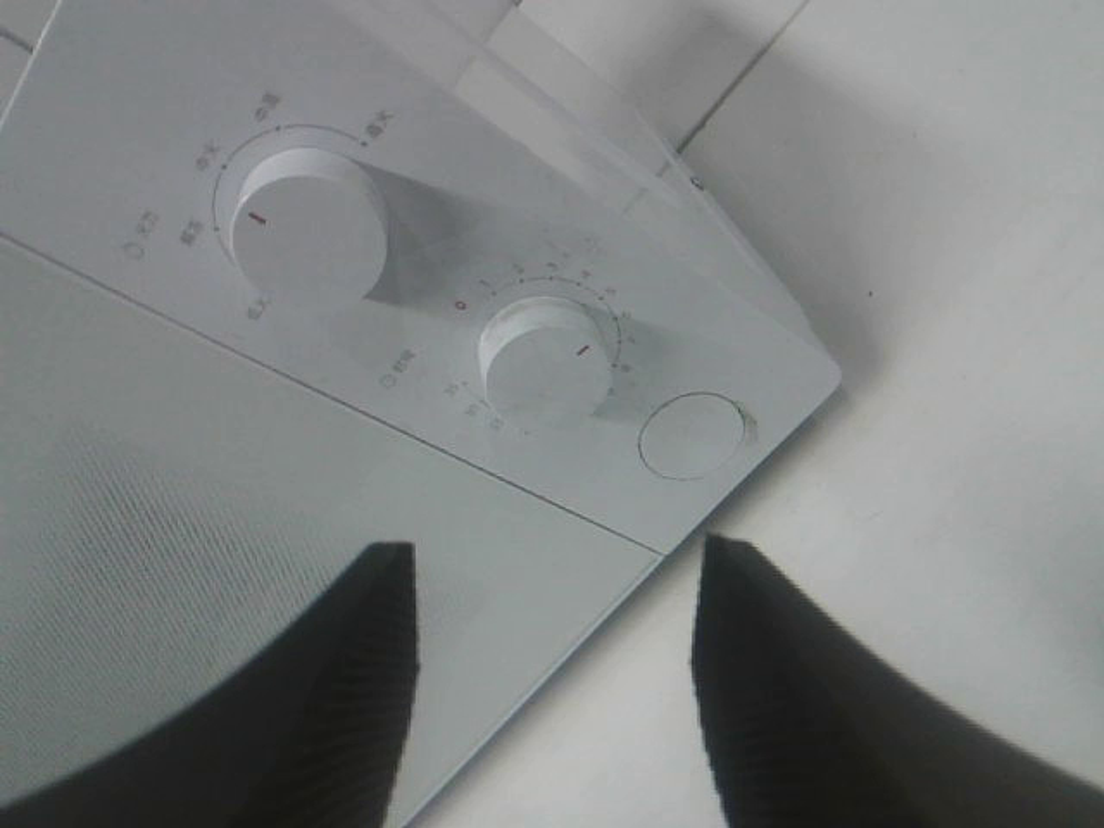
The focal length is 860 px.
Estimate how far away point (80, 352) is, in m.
0.23
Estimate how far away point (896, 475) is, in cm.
26.5
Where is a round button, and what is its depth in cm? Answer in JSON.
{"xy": [692, 435], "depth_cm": 28.0}
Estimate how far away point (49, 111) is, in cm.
20.1
